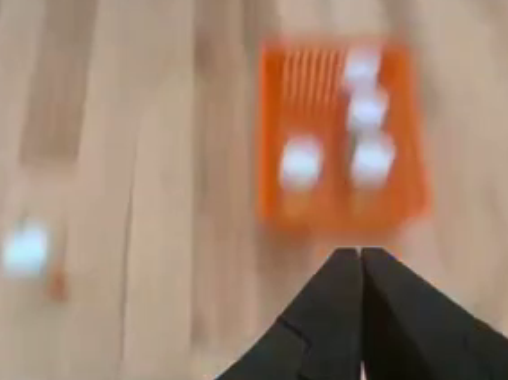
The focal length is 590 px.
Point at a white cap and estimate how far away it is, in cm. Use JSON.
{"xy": [298, 174], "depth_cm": 37.5}
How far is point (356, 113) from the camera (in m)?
0.404
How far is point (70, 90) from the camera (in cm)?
48.1
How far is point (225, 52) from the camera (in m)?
0.511
